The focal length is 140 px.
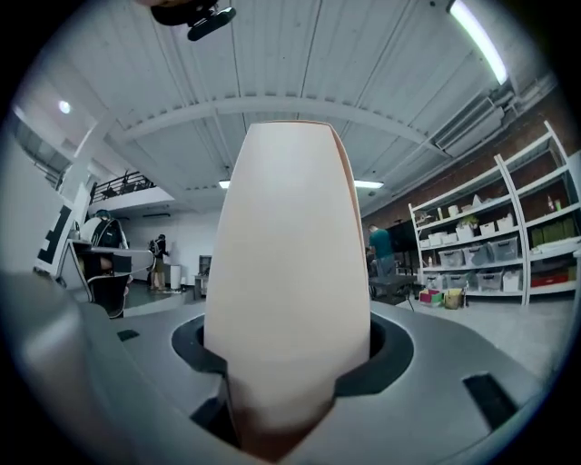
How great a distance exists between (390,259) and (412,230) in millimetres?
1211

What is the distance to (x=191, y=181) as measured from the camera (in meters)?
2.630

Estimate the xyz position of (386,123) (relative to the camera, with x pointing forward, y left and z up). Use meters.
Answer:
(1.403, -1.345, 1.477)

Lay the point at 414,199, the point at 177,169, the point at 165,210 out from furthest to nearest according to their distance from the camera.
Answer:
1. the point at 165,210
2. the point at 414,199
3. the point at 177,169

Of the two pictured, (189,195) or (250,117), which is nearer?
(250,117)

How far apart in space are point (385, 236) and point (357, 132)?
1972 millimetres

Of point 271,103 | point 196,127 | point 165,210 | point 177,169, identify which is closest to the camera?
point 271,103

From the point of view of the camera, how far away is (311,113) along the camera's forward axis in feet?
4.267

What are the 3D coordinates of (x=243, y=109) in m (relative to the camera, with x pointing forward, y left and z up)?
(1.198, 0.522, 1.338)

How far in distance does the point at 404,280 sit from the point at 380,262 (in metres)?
0.925

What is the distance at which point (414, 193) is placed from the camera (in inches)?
110.51

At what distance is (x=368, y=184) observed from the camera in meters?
2.595

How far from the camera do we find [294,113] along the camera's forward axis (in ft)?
4.857

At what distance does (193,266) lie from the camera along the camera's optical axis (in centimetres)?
360.8

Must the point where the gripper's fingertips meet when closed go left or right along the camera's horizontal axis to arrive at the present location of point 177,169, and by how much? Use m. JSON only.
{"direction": "left", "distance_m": 2.263}

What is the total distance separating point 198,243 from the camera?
3.824 metres

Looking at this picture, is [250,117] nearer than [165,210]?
Yes

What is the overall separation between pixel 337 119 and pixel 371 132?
652mm

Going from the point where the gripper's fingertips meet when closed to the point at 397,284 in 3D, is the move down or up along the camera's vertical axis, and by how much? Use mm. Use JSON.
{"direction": "down", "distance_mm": 660}

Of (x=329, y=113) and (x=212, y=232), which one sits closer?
(x=329, y=113)

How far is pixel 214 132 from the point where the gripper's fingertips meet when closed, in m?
2.367

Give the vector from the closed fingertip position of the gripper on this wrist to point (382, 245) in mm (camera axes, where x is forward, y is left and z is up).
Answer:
(2266, -1806, -273)

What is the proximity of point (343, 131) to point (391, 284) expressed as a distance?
226.5 cm

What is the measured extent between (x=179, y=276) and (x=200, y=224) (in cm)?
173.0

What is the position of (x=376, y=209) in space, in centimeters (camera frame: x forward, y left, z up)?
(418.5, -291.1, 66.8)

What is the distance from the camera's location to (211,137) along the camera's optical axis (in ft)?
5.533

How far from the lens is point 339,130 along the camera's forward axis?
1.741m
